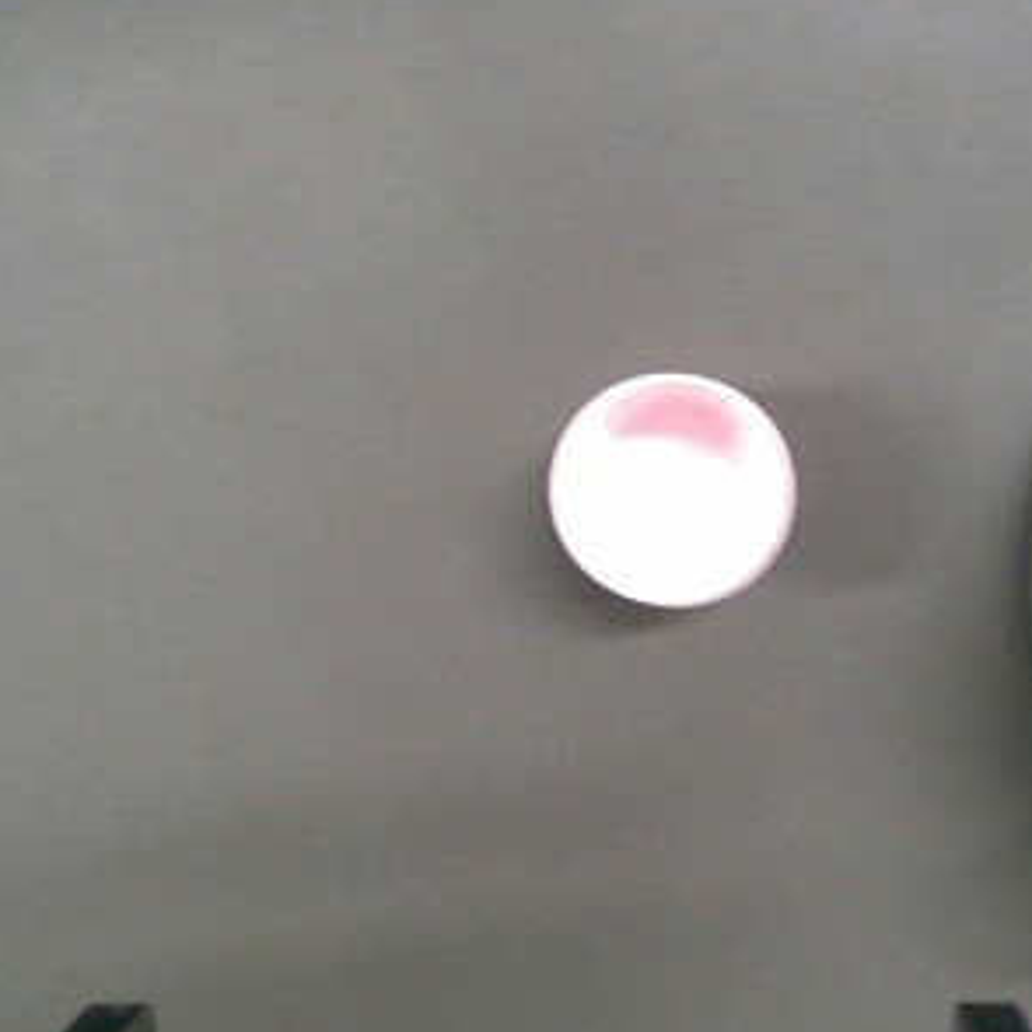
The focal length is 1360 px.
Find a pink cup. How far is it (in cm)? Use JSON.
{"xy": [676, 495], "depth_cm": 51.3}
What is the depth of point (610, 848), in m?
0.558
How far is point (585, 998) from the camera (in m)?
0.572
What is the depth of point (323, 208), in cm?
51.3
